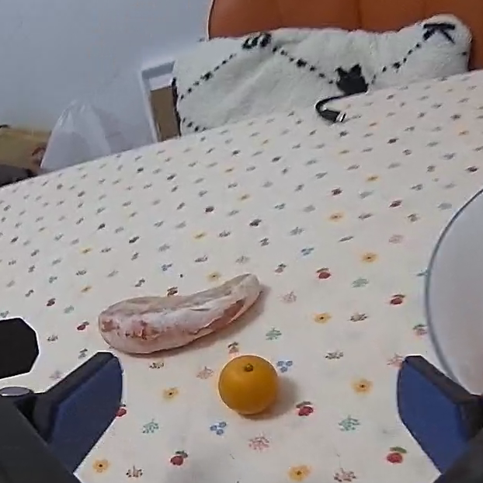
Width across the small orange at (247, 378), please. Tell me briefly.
Measured across, the small orange at (247, 378) comes to 1.0 inches.

